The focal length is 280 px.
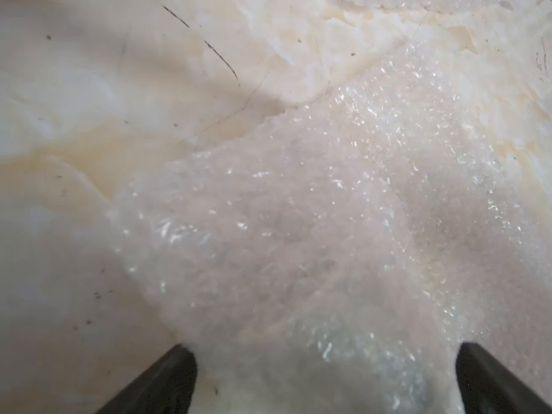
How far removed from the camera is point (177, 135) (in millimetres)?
141

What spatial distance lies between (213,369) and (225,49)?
0.147 m

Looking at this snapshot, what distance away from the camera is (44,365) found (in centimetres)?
11.2

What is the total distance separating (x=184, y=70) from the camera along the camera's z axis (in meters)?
0.148

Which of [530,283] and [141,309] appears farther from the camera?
[530,283]

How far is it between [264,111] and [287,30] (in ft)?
0.189

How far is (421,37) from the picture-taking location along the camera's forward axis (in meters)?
0.218

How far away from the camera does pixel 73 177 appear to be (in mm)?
126

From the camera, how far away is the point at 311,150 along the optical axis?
0.161 metres

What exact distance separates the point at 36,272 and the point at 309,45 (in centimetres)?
16.9

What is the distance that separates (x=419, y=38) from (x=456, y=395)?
0.794 feet

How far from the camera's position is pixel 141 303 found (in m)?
0.124

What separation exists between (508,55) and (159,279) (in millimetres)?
374

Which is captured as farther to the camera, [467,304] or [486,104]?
[486,104]

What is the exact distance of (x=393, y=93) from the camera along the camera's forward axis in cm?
19.2

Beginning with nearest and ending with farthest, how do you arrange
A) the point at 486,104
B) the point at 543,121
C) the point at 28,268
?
the point at 28,268 → the point at 486,104 → the point at 543,121

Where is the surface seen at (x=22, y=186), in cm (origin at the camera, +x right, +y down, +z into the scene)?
(-9.0, -0.7, 12.1)

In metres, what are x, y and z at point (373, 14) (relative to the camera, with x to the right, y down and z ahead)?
(0.075, -0.138, 0.203)

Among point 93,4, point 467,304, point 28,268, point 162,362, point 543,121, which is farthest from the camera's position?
point 543,121

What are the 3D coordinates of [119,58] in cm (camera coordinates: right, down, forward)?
(-6.9, -6.3, 14.0)

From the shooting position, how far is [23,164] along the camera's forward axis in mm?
122

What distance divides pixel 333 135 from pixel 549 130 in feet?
0.933

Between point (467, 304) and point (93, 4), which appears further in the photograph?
point (467, 304)
